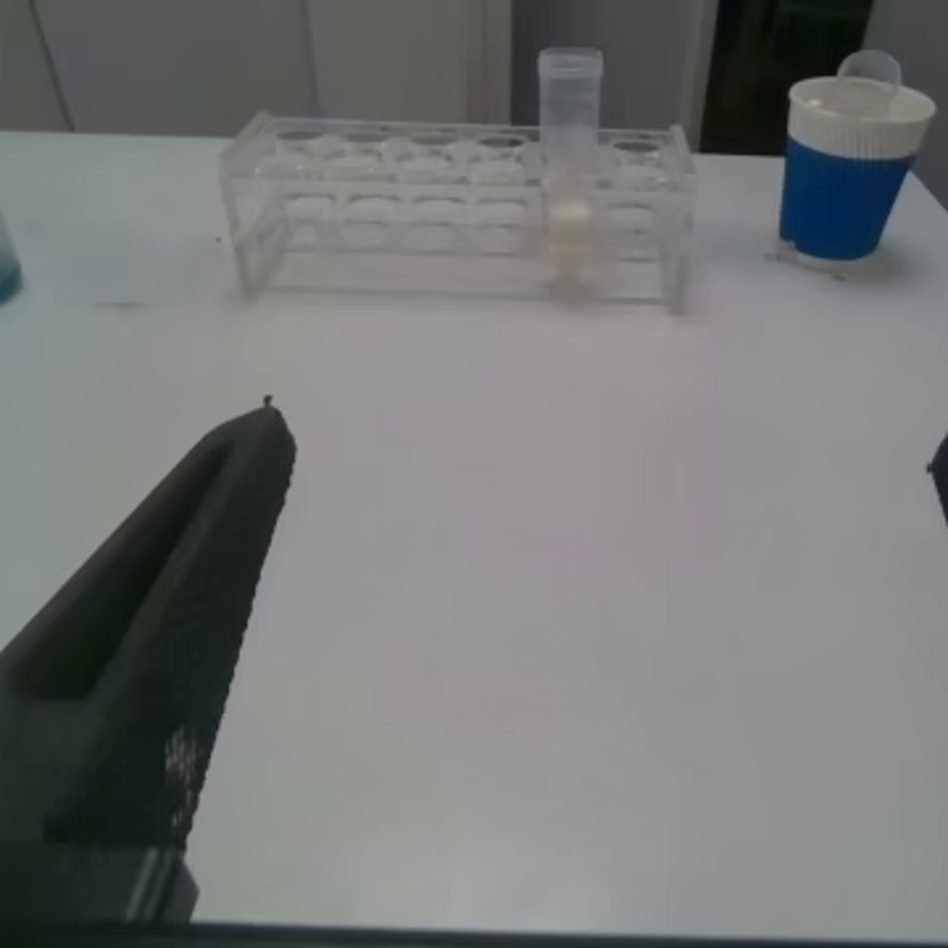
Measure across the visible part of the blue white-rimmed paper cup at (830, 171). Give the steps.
Actual span ≈ 6.4 cm
Edges: (787, 168), (905, 178)
Span in the image = √((905 − 787)² + (178 − 168)²) = 118 px
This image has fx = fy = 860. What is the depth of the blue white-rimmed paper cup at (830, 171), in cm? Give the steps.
Distance from the camera = focal length × actual span / span in the image = 860 × 6.4 / 118 = 46.6 cm
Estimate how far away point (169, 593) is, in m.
0.086
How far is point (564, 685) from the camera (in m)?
0.273
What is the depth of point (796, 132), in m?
0.468
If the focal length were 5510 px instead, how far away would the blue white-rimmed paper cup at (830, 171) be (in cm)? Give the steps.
Distance from the camera = focal length × actual span / span in the image = 5510 × 6.4 / 118 = 298.8 cm
